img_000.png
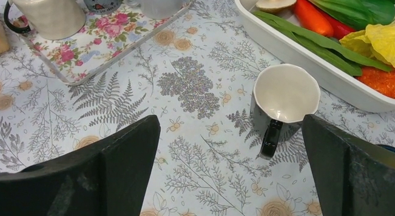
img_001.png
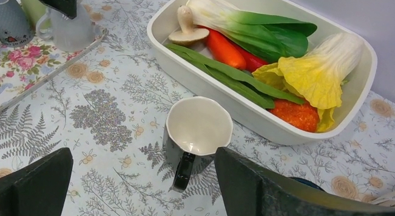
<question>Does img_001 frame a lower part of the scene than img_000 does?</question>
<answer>no</answer>
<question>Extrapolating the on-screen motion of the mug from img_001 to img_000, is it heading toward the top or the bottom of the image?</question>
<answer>the top</answer>
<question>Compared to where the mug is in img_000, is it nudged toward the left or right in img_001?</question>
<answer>left</answer>
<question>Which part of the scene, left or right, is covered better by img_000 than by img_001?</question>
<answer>left</answer>
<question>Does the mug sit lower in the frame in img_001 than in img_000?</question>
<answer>yes</answer>
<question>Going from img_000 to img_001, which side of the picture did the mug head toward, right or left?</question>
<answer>left</answer>
